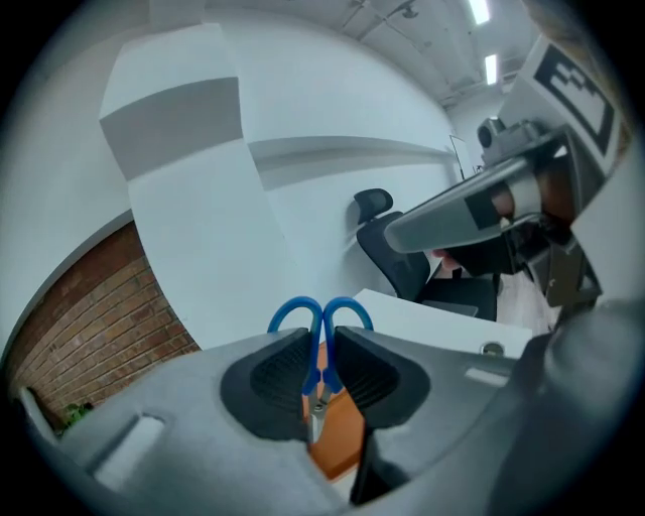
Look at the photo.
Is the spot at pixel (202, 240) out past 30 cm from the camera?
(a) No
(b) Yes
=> b
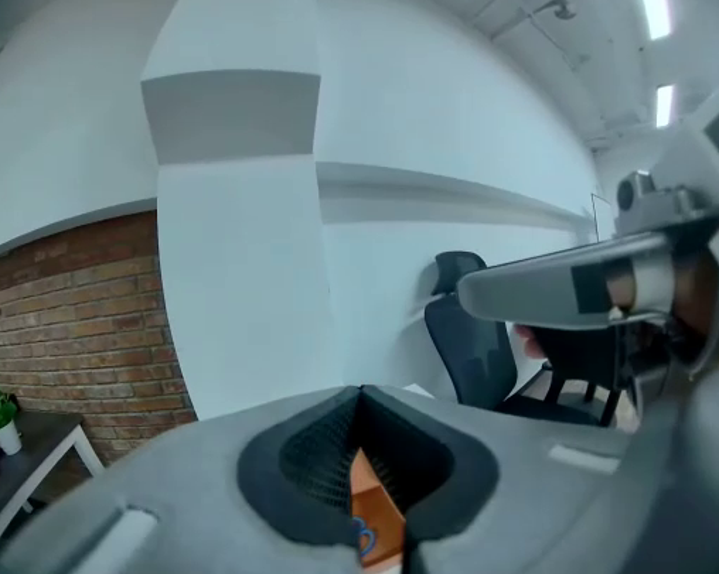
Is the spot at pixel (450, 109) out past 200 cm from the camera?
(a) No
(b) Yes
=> a
